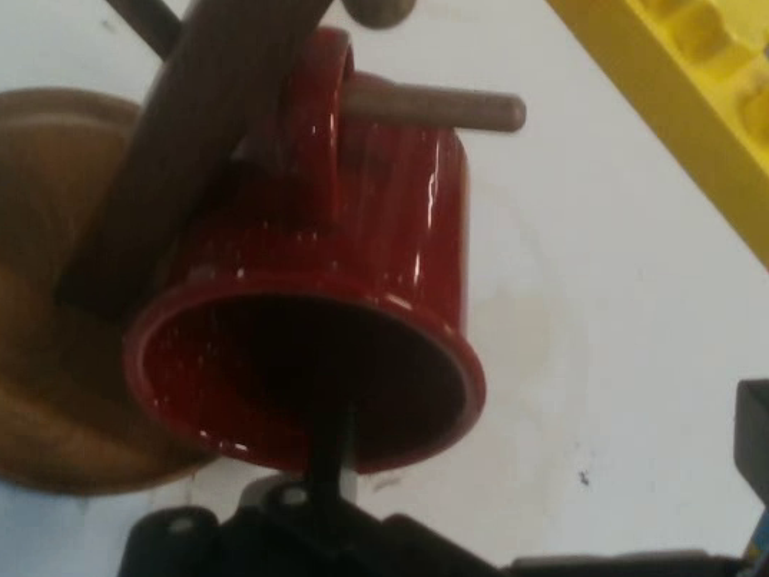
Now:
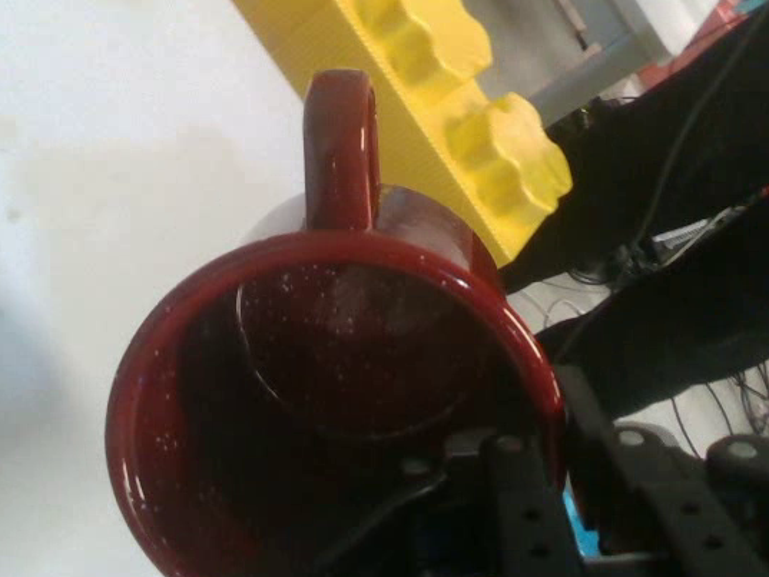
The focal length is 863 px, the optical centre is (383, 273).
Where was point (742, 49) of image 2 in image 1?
out of view
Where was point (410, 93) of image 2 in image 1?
[698, 72]
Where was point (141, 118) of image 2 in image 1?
hidden
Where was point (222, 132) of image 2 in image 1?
[556, 132]
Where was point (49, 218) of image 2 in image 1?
hidden
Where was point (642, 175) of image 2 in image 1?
out of view
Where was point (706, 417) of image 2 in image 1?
out of view
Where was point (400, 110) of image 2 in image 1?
[688, 90]
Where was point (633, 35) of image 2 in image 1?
out of view
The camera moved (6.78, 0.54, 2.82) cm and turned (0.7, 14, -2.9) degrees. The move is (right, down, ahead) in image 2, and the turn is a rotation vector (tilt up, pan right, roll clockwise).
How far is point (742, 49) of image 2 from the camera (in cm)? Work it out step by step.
Same point in image 1: out of view, so can't triangulate
Depth by eye ≈ 80.4 cm
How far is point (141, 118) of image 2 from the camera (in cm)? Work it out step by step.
Same point in image 1: hidden, so can't triangulate
Depth by eye ≈ 43.7 cm
